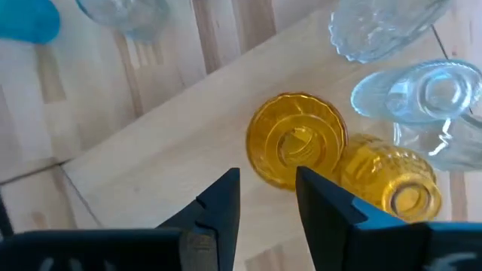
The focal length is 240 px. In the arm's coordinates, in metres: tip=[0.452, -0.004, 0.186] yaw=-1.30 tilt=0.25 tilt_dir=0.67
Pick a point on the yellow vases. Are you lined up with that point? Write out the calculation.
Yellow vases: at (297, 150)
Where the gripper would land: (269, 154)
Offset right in the picture ≈ 0.018 m
Offset up in the picture ≈ 0.003 m
Picture right, in the arm's axes = (cos(yaw), sin(yaw)) = (cos(-1.30), sin(-1.30)) = (0.267, -0.964)
Picture up, in the arm's axes = (-sin(yaw), cos(yaw)) = (0.964, 0.267)
Move = offset right × picture right + offset up × picture up = 0.018 × (0.267, -0.964) + 0.003 × (0.964, 0.267) = (0.008, -0.017) m
New position = tip + move = (0.452, -0.004) + (0.008, -0.017) = (0.460, -0.021) m
Distance to move = √(0.008² + (-0.017)²) = 0.019 m
Lined up (within 0.02 m)? 0.019 < 0.02, so yes
